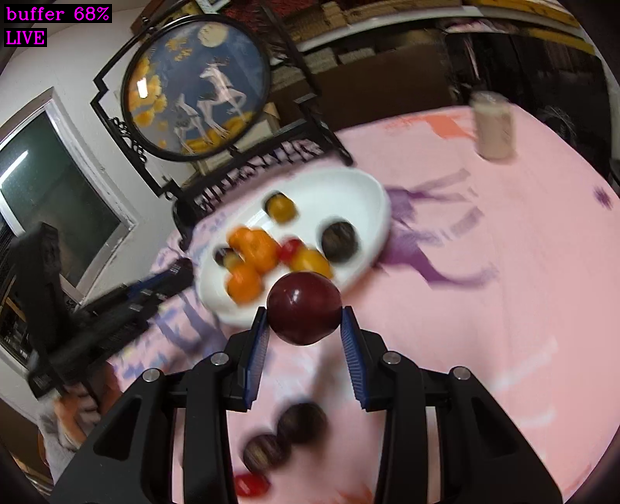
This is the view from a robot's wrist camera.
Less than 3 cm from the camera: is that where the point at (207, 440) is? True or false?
False.
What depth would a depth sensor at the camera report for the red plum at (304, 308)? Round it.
12 cm.
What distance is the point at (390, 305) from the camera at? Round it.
19 cm.
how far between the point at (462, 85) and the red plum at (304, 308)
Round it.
107 cm.
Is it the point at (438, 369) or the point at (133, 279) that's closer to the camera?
The point at (438, 369).
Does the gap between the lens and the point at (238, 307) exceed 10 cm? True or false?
True.
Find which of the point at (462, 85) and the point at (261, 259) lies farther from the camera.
The point at (462, 85).
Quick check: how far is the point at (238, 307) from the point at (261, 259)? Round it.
6 cm.
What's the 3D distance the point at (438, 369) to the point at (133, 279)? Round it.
140 cm.
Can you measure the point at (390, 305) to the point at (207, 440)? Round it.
18 cm.
